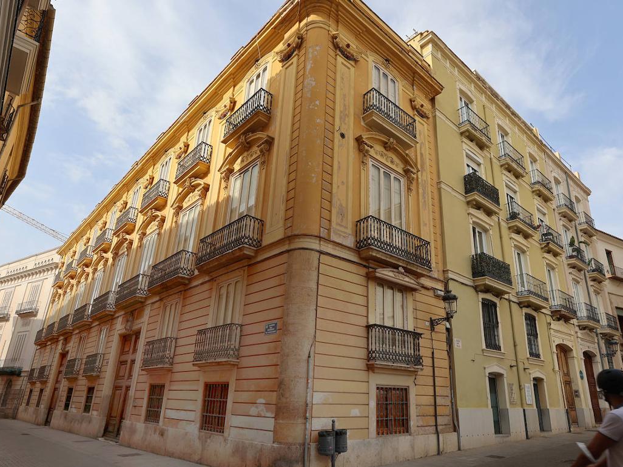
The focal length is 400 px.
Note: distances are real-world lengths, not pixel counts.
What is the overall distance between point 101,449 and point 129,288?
6478 mm

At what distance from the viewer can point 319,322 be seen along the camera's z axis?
367 inches

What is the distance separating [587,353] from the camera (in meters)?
20.5

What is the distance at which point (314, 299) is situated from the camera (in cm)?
938

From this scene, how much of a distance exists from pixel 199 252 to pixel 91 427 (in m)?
10.1

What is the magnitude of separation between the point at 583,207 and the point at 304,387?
2740 centimetres

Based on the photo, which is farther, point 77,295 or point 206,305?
point 77,295

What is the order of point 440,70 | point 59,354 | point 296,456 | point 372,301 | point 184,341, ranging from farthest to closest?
1. point 59,354
2. point 440,70
3. point 184,341
4. point 372,301
5. point 296,456

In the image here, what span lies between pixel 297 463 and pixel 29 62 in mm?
11188

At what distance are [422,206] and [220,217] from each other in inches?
271

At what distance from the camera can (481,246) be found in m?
16.1

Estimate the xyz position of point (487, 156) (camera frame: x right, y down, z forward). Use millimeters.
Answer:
(8122, -3578, 18578)

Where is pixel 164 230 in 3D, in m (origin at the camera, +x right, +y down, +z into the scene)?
(-6.42, -0.12, 17.37)

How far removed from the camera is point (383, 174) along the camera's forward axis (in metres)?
12.7

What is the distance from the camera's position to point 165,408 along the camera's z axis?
1245 centimetres

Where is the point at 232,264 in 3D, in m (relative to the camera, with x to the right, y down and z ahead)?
(-2.33, 0.89, 11.64)

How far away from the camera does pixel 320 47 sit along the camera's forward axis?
12.2 metres

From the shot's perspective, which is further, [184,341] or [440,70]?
[440,70]

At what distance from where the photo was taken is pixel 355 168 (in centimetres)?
1185

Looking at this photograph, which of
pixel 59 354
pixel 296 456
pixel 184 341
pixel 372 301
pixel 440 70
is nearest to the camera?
pixel 296 456

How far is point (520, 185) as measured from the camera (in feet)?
66.9

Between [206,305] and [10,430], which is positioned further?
[10,430]

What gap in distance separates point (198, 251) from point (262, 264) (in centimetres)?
343
